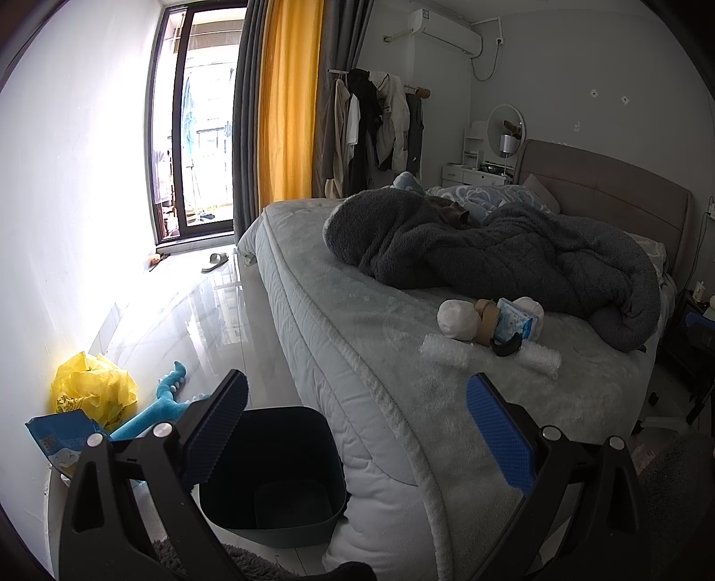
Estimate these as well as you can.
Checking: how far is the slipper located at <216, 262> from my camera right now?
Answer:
Maybe 165.6 cm.
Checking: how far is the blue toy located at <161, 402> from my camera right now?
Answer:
Maybe 64.4 cm.
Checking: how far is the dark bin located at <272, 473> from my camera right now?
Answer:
Maybe 50.9 cm.
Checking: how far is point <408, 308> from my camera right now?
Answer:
Maybe 44.1 cm.
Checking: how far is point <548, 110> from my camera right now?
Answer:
Maybe 148.5 cm.
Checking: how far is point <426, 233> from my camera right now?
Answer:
Maybe 46.7 cm.
